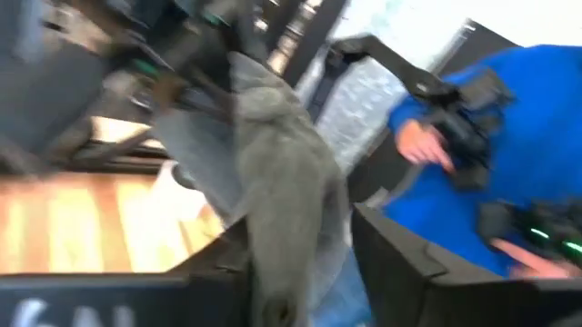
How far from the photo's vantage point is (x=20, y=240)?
0.403 metres

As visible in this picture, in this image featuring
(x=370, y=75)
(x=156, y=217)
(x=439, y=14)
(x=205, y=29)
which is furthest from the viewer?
(x=370, y=75)

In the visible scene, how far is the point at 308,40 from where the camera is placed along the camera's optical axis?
2421 millimetres

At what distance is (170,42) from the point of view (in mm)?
141

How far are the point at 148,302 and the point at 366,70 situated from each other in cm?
256.9

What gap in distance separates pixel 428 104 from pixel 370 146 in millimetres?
1761

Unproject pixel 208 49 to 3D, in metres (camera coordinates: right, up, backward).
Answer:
(-0.043, 0.060, -0.150)

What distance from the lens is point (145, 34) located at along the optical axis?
13.6 centimetres

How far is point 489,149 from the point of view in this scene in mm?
605

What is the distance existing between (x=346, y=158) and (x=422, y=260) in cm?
248.6

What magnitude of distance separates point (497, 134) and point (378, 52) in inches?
12.37

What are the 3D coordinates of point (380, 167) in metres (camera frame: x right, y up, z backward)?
(0.653, -0.011, -2.196)

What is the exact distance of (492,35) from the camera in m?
1.793

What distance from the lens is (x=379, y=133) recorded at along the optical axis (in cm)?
230.0

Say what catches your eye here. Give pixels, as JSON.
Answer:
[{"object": "hat", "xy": [282, 209]}]

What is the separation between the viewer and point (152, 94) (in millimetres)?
148

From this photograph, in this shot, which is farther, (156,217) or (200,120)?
(156,217)

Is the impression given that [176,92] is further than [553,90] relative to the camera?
No
